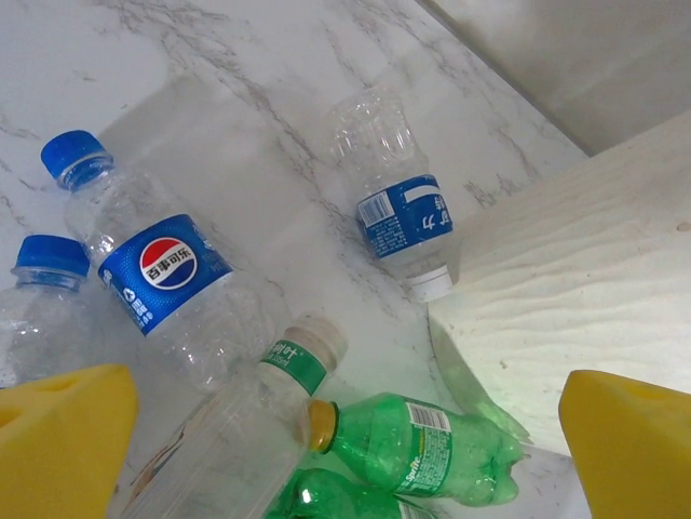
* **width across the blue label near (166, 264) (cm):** 5.2
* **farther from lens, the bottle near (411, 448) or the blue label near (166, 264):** bottle
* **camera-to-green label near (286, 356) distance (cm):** 25.3
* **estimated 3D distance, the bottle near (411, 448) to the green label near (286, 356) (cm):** 9.6
